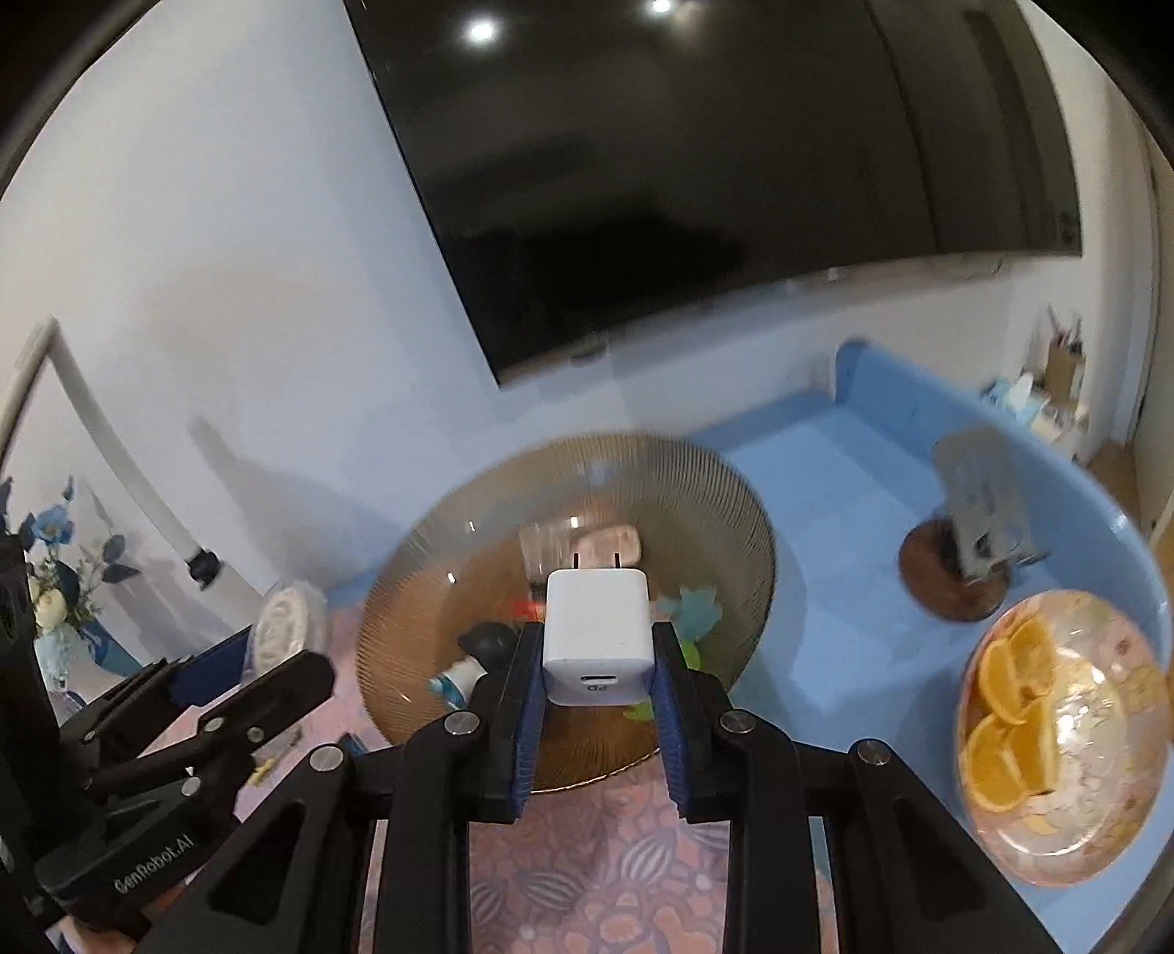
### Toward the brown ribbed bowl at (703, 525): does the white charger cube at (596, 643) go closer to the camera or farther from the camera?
farther

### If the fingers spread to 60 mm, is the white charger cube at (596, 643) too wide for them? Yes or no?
no

